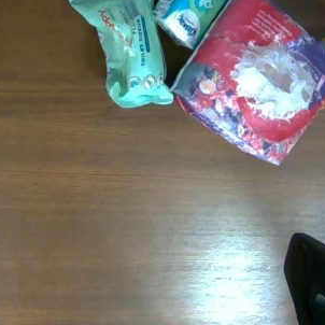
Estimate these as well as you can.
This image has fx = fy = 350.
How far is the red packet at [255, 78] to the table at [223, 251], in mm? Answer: approx 216 mm
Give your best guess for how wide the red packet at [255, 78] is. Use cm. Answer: Something like 13.3 cm.
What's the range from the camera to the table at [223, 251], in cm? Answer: Maybe 41.7 cm.
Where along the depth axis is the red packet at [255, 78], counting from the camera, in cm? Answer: Looks like 31.5 cm.
